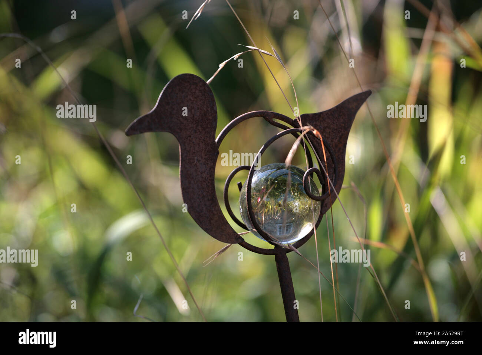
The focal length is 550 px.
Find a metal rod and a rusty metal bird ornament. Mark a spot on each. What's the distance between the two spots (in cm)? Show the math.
Metal rod: at (286, 285), depth ≈ 70.2 cm
Rusty metal bird ornament: at (202, 157), depth ≈ 65.2 cm
Offset across the image ≈ 19.1 cm
Depth offset = 70.2 − 65.2 = 5.0 cm
Straight-line distance = √(offset across the image² + depth offset²) = √(19.1² + 5.0²) = 19.7 cm
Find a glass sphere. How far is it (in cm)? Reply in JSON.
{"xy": [276, 205], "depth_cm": 66.1}
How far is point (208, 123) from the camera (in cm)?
65.4
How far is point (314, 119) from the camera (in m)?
0.717
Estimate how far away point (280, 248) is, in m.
0.694
